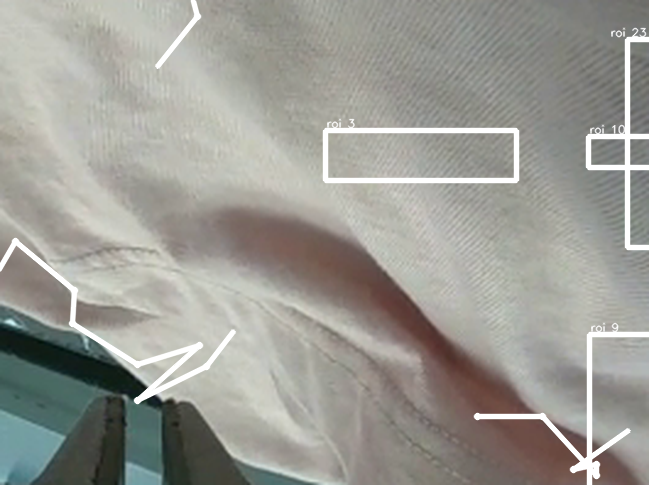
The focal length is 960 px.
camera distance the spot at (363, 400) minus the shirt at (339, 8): 8.5cm.
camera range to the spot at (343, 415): 21.8cm.
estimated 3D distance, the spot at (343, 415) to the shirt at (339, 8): 11.4cm.
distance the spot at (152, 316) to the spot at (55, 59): 10.9cm.
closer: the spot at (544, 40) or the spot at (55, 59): The spot at (544, 40).
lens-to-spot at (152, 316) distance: 26.4cm.
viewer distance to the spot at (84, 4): 15.1cm.
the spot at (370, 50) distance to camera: 13.2cm.
